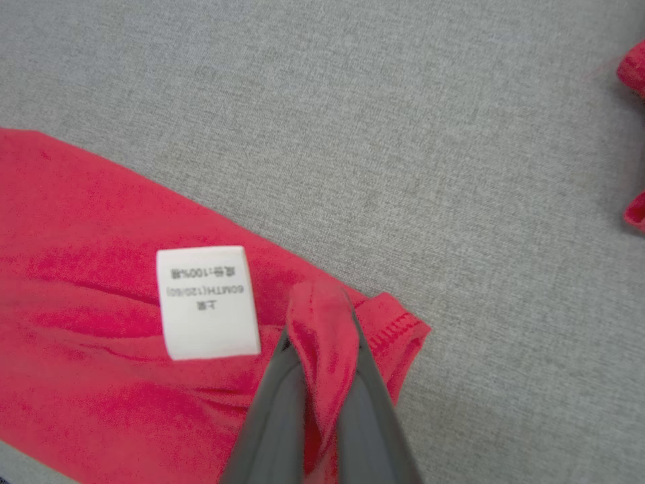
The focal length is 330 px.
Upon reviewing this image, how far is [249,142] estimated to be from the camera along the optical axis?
15.4 cm

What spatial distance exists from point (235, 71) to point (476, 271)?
146 millimetres

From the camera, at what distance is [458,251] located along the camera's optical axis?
0.137 meters

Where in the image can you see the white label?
[208, 302]

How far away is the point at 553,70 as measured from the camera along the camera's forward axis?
15.3 centimetres

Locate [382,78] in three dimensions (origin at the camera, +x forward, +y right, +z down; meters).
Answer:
(0.157, 0.028, -0.077)

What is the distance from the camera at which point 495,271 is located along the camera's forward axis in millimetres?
134

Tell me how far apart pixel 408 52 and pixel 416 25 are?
0.017 m

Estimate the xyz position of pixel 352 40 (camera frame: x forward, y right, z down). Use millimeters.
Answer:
(164, 15, -99)

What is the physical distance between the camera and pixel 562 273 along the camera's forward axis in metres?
0.132

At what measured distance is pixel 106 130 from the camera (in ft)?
0.538

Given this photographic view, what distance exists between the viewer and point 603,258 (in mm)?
132

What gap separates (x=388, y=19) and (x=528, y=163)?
0.098 metres

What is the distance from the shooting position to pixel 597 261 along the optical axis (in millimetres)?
132

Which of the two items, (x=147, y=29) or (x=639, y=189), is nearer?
(x=639, y=189)

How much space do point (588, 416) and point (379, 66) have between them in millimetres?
169

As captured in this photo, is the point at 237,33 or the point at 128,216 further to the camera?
the point at 237,33
